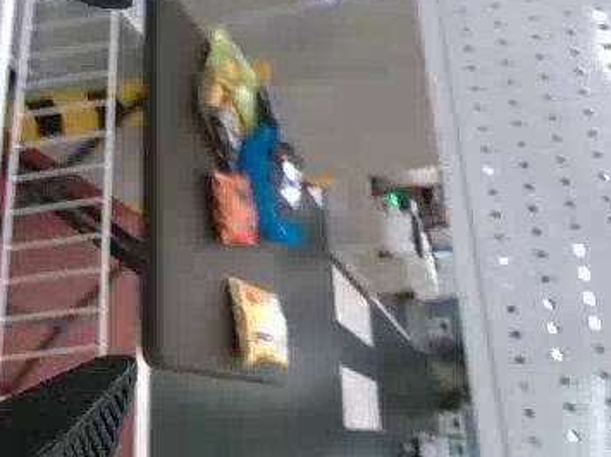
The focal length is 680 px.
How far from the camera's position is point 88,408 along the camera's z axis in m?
0.140

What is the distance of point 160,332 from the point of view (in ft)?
4.026

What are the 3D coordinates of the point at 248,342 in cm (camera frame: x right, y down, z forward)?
(-11.6, 24.4, 150.8)

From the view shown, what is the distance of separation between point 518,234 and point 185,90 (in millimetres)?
1142

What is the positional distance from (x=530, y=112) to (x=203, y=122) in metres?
1.150

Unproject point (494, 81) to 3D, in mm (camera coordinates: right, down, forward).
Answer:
(135, -105, 466)

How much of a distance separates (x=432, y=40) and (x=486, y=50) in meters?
0.040

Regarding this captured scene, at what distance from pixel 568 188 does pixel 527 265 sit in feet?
0.197

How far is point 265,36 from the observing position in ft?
6.400

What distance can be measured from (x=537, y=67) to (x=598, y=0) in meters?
0.070

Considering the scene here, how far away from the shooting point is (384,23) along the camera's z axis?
1856mm

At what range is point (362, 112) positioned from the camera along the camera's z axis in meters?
2.084

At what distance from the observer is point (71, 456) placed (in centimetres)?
13.1

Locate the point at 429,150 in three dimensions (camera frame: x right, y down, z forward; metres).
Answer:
(0.444, -0.281, 2.388)

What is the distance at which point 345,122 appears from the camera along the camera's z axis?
2.146m

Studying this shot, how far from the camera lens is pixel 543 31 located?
0.466 metres

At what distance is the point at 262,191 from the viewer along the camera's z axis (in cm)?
172.7

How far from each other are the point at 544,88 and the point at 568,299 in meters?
0.150
